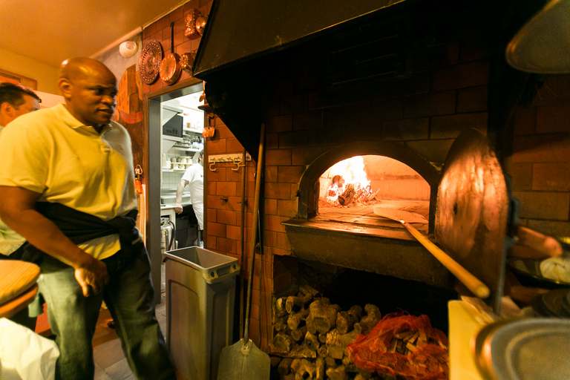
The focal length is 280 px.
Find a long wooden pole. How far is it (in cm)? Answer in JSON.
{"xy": [254, 228], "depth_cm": 178.5}
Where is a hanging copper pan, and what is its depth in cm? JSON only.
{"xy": [171, 62], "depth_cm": 231.2}
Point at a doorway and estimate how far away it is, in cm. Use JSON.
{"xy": [160, 160], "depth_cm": 266.9}
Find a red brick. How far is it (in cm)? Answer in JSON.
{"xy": [457, 125], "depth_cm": 129.8}
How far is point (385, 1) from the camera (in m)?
0.992
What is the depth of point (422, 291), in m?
2.037
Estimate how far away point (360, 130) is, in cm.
150.3
